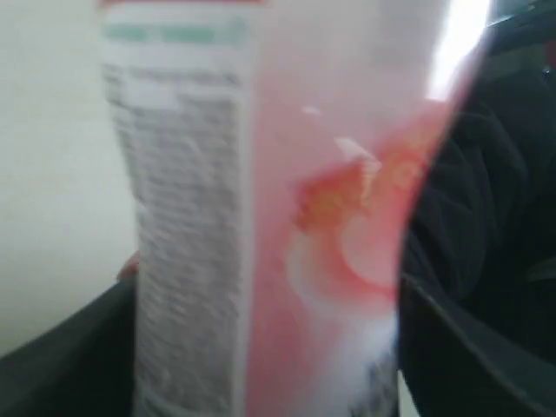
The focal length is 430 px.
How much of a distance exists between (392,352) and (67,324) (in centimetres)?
8.3

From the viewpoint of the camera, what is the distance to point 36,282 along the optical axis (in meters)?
0.177

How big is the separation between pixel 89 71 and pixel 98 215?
73 mm

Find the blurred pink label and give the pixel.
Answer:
(347,218)

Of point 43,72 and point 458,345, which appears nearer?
point 458,345

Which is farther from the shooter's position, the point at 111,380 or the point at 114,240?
the point at 114,240

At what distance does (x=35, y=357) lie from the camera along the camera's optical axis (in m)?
0.074

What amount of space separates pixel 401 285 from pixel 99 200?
0.151 m

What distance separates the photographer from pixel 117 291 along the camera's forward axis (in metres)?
0.100

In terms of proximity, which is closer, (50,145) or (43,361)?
(43,361)

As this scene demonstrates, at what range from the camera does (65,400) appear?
70 millimetres

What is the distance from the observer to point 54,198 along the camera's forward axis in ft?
0.622

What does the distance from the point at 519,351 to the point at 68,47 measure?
0.718 ft

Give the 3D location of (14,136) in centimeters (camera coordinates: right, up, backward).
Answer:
(-11.0, 2.2, -18.2)

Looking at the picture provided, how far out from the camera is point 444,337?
0.090 m

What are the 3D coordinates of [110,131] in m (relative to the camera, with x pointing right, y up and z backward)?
(-0.083, 0.029, -0.217)

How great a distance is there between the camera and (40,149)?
0.189m

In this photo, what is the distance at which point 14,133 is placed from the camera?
0.599ft
